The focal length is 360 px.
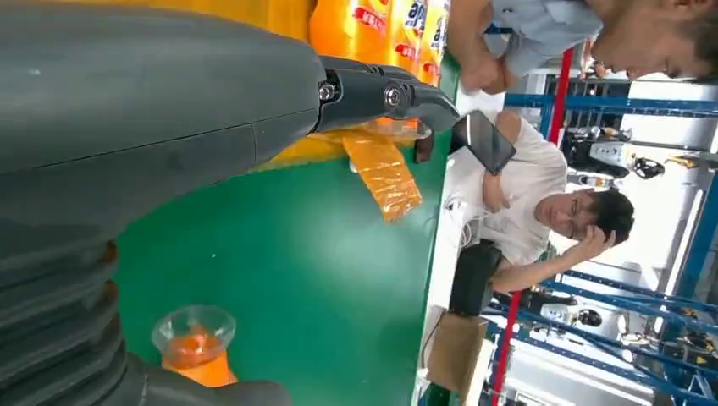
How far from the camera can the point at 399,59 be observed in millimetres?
405

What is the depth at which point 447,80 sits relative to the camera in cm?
74.4

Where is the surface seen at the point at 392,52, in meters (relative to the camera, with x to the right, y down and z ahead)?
(0.030, -0.168, 0.396)

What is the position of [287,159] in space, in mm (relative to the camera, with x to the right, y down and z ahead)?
(-84, -50, 393)

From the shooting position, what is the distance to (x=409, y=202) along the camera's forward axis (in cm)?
49.1

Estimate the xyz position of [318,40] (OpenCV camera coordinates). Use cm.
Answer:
(-4.8, -17.1, 37.4)

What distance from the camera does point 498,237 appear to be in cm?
135.1

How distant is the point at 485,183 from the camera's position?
120.5 centimetres

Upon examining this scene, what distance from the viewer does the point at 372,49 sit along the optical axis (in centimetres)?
37.9

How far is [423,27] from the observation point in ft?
1.432

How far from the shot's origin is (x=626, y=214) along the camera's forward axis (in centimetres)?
103.0

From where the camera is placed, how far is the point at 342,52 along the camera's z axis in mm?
368
